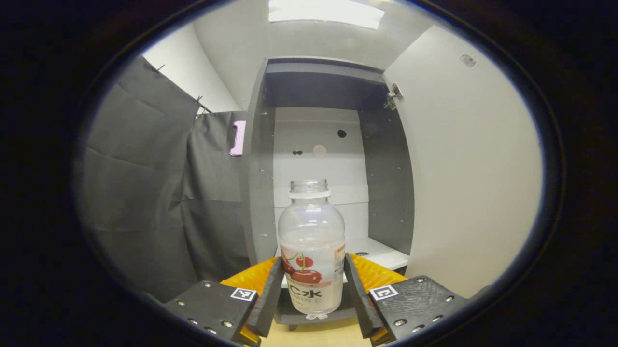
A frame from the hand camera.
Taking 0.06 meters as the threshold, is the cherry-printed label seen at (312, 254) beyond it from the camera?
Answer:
yes
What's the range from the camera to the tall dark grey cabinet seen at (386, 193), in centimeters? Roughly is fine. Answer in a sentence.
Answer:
The distance between the lens and the tall dark grey cabinet seen at (386, 193) is 46 centimeters.
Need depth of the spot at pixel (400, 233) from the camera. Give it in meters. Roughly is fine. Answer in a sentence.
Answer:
Along the camera's viewing axis, the spot at pixel (400, 233) is 0.36 meters out.
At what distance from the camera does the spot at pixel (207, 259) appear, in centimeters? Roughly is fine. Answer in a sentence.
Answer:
Measured from the camera, the spot at pixel (207, 259) is 71 centimeters away.
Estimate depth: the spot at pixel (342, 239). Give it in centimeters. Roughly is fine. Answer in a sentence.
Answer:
The estimated depth of the spot at pixel (342, 239) from the camera is 12 centimeters.
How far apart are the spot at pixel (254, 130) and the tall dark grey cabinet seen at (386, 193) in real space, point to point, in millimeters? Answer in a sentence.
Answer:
The distance of the spot at pixel (254, 130) from the tall dark grey cabinet seen at (386, 193) is about 435 millimeters.
